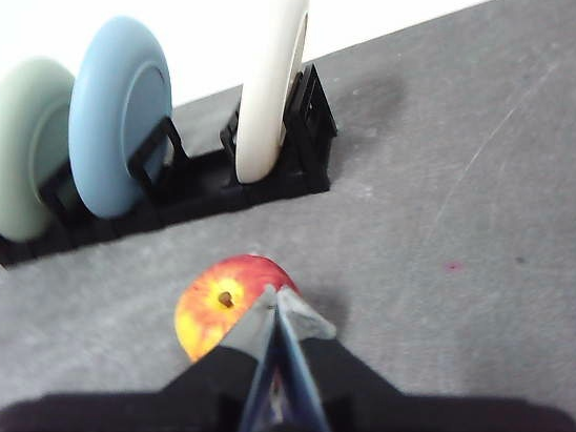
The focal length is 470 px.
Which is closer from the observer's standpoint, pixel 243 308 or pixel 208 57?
pixel 243 308

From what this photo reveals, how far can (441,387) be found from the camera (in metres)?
0.236

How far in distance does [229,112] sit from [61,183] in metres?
0.274

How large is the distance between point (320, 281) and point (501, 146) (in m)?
0.181

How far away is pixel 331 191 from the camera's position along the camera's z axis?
41.8cm

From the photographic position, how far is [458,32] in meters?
0.608

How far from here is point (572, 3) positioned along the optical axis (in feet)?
1.791

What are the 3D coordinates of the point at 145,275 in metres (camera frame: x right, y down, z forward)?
(-0.127, 0.054, 0.422)

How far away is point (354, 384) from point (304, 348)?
15 millimetres

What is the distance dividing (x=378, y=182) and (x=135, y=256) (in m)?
0.242

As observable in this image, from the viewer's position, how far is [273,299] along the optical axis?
123mm

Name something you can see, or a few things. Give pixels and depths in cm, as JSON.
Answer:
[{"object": "apple", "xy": [216, 305], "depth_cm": 25.3}]

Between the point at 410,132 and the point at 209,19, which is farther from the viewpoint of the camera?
the point at 209,19

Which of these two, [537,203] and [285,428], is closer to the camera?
[285,428]

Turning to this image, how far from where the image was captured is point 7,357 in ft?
1.313

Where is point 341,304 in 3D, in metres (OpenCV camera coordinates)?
(0.034, 0.057, 0.306)

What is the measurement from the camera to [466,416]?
0.185ft

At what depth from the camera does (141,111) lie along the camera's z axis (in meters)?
0.453
